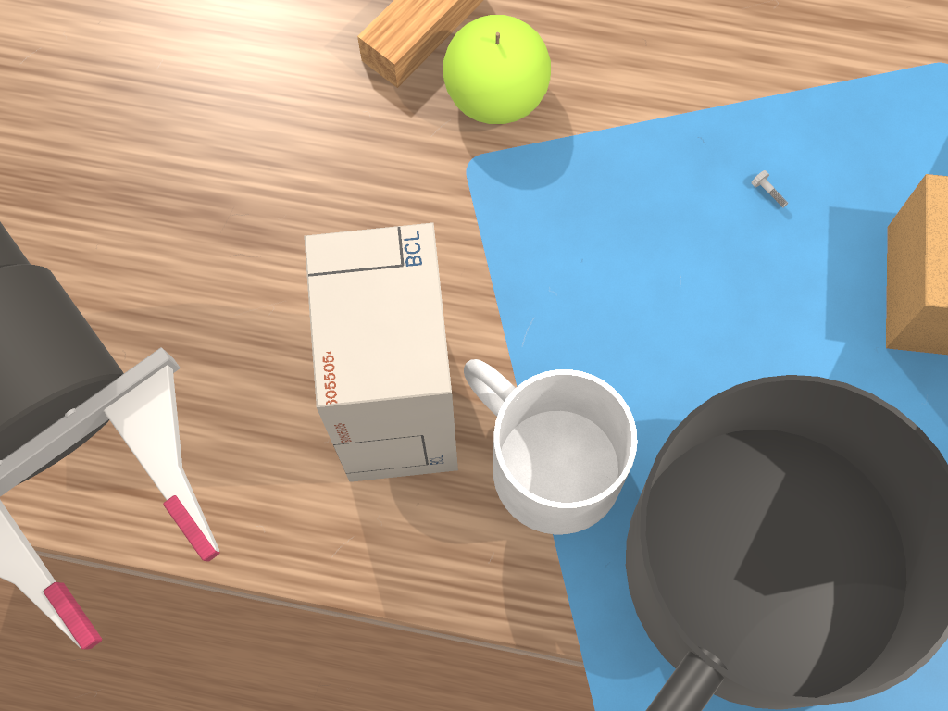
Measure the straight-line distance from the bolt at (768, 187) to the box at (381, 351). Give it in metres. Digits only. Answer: 0.320
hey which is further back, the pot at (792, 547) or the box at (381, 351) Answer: pot
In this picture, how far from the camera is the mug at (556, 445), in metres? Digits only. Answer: 0.768
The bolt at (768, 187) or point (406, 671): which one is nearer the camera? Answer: bolt at (768, 187)
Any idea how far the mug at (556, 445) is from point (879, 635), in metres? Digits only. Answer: 0.213
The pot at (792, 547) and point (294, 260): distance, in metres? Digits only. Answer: 0.350
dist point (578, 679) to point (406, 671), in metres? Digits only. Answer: 0.187
